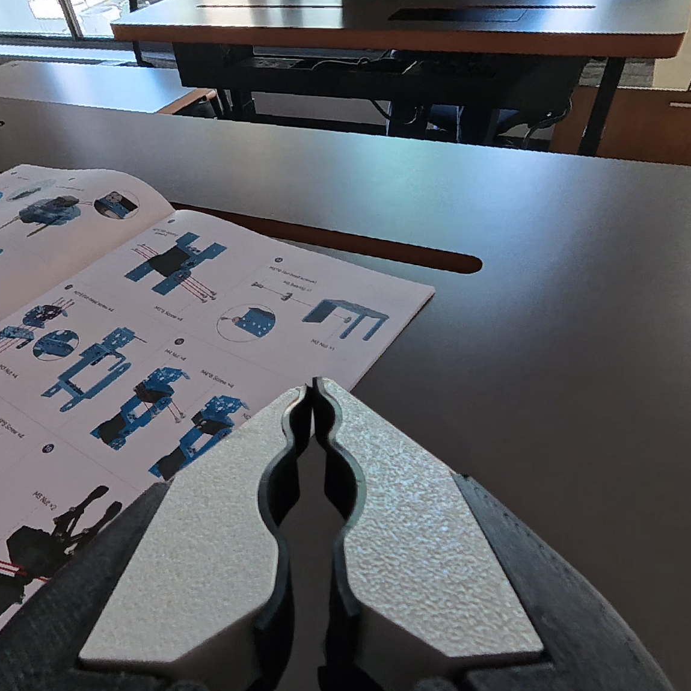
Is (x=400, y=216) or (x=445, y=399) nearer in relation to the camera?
(x=445, y=399)

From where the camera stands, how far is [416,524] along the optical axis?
0.268 ft

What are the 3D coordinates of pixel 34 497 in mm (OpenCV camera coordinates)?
(-131, 65, 189)

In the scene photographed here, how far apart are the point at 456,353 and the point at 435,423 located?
48 mm

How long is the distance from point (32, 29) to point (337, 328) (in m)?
5.42

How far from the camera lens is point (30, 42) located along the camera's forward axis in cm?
437.4

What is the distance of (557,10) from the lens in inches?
41.39

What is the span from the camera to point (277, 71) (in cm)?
125.8

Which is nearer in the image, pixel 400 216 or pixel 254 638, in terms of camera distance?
pixel 254 638

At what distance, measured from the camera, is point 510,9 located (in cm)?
108.6

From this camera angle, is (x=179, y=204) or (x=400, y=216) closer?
(x=400, y=216)

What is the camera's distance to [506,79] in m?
1.06

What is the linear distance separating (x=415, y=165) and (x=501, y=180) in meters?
0.07

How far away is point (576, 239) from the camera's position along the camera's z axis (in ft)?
1.05

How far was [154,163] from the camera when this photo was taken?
44.5 centimetres

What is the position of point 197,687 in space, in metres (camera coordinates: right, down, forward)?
(-0.018, 0.042, 0.053)

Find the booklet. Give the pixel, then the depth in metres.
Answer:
(53, 351), 0.257 metres

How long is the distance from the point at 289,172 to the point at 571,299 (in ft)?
0.80
